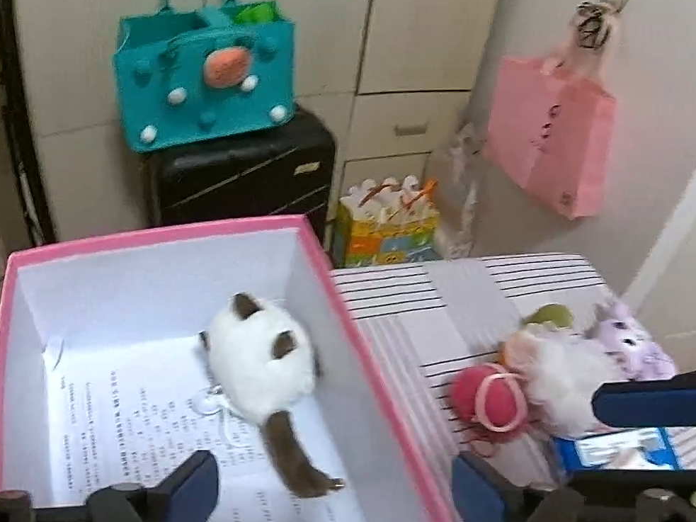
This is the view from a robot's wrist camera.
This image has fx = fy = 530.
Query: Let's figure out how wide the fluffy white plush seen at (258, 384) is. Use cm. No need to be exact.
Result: 7 cm
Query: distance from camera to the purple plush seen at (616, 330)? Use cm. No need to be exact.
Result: 43 cm
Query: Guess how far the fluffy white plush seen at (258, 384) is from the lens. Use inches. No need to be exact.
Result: 13 in
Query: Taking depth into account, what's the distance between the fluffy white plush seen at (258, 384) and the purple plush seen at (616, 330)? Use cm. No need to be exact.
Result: 32 cm
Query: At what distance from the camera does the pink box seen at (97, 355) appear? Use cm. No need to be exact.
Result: 37 cm
